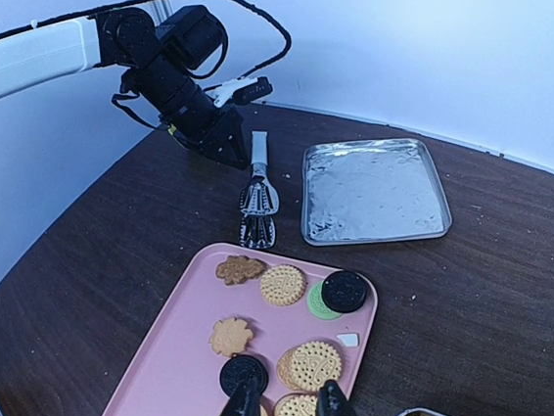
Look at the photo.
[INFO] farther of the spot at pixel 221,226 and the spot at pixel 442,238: the spot at pixel 221,226
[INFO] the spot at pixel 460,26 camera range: 0.37m
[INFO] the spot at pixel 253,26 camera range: 0.57m
